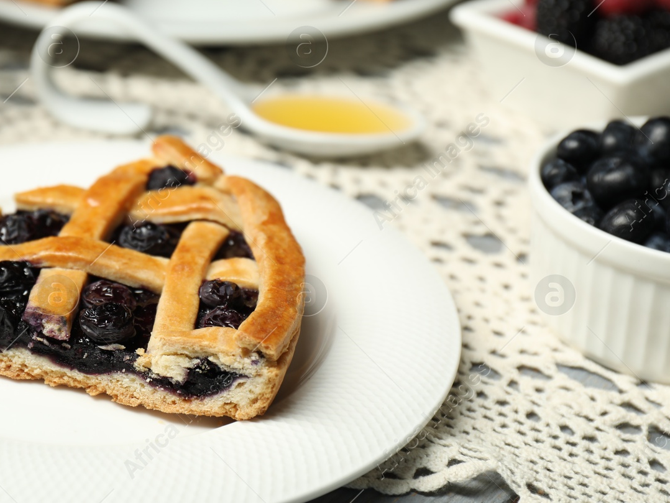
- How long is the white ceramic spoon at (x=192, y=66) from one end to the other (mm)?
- Looks like 144 mm.
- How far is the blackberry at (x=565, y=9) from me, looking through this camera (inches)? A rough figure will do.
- I'd say 19 in.
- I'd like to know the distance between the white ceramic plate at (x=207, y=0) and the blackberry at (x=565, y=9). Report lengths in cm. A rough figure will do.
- The distance is about 16 cm.
